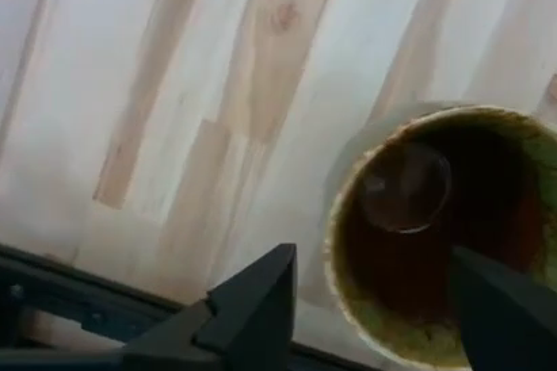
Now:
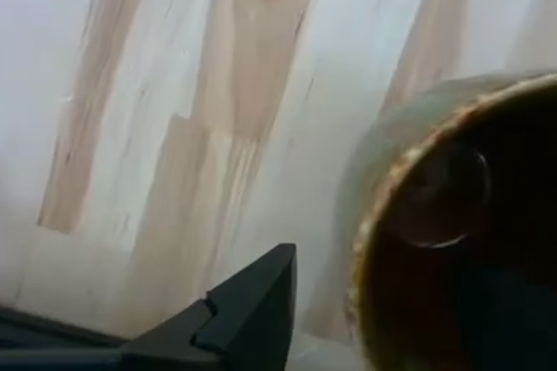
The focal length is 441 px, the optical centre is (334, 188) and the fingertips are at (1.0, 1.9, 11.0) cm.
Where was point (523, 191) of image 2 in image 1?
[472, 188]
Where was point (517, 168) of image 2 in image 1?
[468, 170]
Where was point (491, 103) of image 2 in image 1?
[418, 124]
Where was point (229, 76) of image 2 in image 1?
[249, 91]
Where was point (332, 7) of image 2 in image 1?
[332, 40]
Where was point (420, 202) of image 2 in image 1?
[394, 195]
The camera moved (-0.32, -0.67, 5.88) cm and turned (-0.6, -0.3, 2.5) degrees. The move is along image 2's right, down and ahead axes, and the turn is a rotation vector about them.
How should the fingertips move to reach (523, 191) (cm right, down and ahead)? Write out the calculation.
In image 1: (472, 188)
Lens distortion: small
Corrected for the turn = (472, 188) rotated by (0.6, 0.3, -2.5) degrees = (474, 177)
Shift in x = 474 - 523 = -49 px
Pixels from centre = 474 - 334 = 140 px
Depth = (focal length * move right - pixels from centre * move ahead) / shift = (441 * (-0.32) - 140 * 5.88) / (-49) = (-141.12 - 823.2) / (-49) = -964.32 / (-49) = 19.7 cm
Right of the camera = (x - centre x) * depth / focal length = (523 - 334) * 19.7 / 441 = 8.4 cm
Down from the camera = (y - centre y) * depth / focal length = (191 - 188) * 19.7 / 441 = 0.1 cm
From the fingertips = (right, down, depth) - fingertips = (8.4, 0.1, 19.7) - (1.0, 1.9, 11.0) = (7.4, -1.8, 8.7) cm
Would closing now pinch that exact spot? no
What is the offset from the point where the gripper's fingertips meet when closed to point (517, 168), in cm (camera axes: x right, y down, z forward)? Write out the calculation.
In image 1: (468, 170)
Lens distortion: small
Corrected for the turn = (468, 170) rotated by (0.6, 0.3, -2.5) degrees = (470, 159)
Shift in x = 470 - 517 = -47 px
Pixels from centre = 470 - 334 = 136 px
Depth = (focal length * move right - pixels from centre * move ahead) / shift = (441 * (-0.32) - 136 * 5.88) / (-47) = (-141.12 - 799.68) / (-47) = -940.8 / (-47) = 20.0 cm
Right of the camera = (x - centre x) * depth / focal length = (517 - 334) * 20.0 / 441 = 8.3 cm
Down from the camera = (y - centre y) * depth / focal length = (168 - 188) * 20.0 / 441 = -0.9 cm
From the fingertips = (right, down, depth) - fingertips = (8.3, -0.9, 20.0) - (1.0, 1.9, 11.0) = (7.3, -2.8, 9.0) cm
Would closing now pinch that exact spot? no
